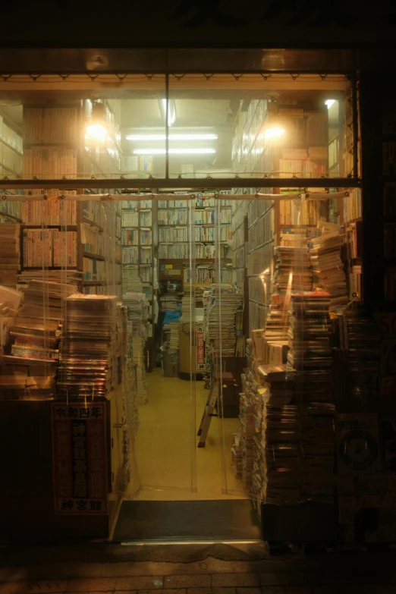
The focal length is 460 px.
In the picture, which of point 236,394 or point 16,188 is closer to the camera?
point 16,188

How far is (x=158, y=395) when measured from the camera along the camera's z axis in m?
7.00

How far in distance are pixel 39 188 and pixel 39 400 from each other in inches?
58.7

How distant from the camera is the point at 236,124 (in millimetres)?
6531

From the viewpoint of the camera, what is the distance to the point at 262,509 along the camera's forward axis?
307 cm

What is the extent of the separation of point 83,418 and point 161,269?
6.83 meters

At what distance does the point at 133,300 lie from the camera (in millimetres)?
6289

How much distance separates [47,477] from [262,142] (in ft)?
11.8

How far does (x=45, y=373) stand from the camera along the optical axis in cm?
320

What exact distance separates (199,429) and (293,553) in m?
2.27

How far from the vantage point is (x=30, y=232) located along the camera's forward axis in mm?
4227

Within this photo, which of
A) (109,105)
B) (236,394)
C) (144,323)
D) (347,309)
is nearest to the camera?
(347,309)

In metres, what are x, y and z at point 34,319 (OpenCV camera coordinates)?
(-1.17, 0.16, 3.29)

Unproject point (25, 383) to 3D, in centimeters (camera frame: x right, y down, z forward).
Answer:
(-119, 60, 319)

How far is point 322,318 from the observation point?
3055mm

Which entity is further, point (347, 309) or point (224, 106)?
point (224, 106)

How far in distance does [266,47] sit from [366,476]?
9.65 ft

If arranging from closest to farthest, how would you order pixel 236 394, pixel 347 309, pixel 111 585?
1. pixel 111 585
2. pixel 347 309
3. pixel 236 394

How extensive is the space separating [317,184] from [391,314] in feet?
3.36

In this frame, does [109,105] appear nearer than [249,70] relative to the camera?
No

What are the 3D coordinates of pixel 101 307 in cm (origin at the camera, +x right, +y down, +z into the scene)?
(-68, 7, 324)

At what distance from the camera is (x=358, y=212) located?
10.8 ft

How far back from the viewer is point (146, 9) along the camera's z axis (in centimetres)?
297
